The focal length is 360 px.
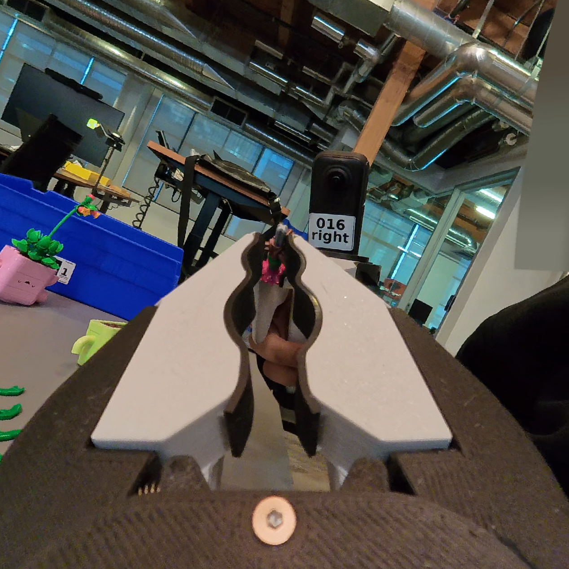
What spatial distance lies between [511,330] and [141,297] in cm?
42.4

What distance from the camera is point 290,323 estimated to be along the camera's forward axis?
0.861 ft

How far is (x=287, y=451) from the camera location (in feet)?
1.185

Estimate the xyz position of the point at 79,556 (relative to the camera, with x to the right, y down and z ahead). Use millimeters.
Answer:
(-26, 35, 47)

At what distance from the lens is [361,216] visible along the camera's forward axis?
0.968 feet

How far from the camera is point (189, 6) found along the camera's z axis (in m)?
4.477

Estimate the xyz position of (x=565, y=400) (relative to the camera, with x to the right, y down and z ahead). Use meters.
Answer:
(0.181, 0.075, 0.238)

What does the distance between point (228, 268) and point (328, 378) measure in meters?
0.049

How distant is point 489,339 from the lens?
0.320 m

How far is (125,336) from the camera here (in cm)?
8.6

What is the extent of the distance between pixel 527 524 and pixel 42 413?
0.273ft

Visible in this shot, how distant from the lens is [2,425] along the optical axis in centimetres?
22.3

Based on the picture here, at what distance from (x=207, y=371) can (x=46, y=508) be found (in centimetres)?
3.3

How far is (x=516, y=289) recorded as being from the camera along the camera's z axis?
299.3 cm

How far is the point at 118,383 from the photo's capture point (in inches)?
2.94

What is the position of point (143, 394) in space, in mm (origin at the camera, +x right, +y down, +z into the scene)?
(-28, 22, 72)
